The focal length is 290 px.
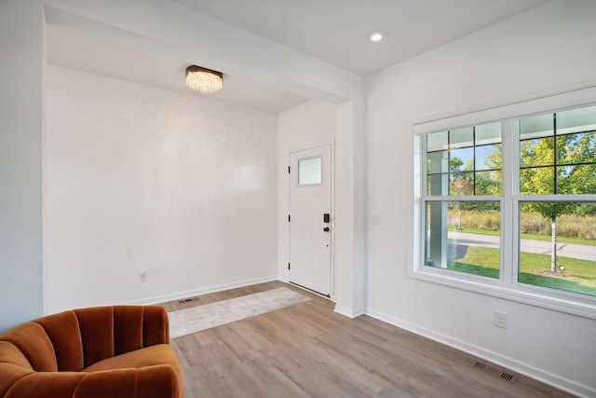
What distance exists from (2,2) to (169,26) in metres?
0.87

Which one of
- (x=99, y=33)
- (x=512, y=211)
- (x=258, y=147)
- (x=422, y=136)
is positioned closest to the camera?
(x=99, y=33)

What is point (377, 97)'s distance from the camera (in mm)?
3340

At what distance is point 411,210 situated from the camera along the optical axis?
2.99 m

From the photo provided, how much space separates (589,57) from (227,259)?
14.0 feet

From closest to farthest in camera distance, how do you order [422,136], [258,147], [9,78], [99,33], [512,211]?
[9,78], [99,33], [512,211], [422,136], [258,147]

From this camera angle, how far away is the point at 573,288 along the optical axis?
7.11 feet

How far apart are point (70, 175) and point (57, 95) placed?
860mm

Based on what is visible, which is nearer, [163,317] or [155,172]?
[163,317]

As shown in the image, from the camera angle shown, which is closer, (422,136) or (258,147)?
(422,136)

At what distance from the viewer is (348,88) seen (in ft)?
10.8

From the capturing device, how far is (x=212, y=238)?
4.21 m

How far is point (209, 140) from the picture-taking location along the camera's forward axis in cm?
418

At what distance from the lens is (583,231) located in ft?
6.96

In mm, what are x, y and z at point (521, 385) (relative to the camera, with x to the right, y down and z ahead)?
(1604, 1334, 2104)

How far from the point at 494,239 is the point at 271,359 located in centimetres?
217

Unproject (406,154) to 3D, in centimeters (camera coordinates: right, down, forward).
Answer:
(112, -46, 303)

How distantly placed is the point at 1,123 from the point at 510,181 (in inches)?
135

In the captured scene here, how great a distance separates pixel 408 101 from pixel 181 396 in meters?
3.05

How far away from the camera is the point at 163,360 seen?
167 centimetres

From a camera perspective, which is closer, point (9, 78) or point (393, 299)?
point (9, 78)

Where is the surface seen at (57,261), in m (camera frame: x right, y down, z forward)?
(-2.59, 0.67, 3.16)

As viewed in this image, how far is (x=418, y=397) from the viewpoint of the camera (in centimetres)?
199
